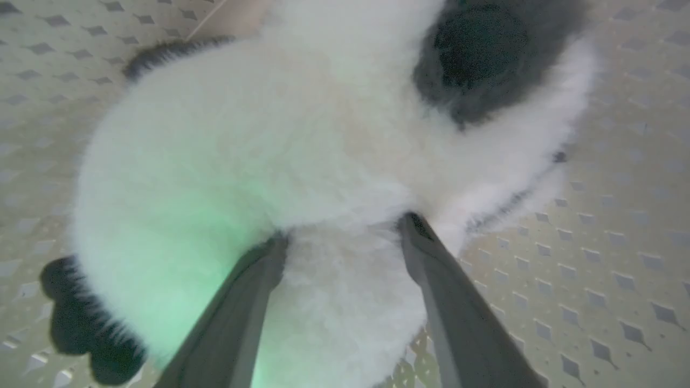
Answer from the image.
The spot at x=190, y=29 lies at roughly fourteen centimetres from the camera.
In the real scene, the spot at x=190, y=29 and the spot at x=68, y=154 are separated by nine centimetres, point to point.
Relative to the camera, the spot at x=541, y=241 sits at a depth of thirteen centimetres.
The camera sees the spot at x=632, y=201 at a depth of eleven centimetres.
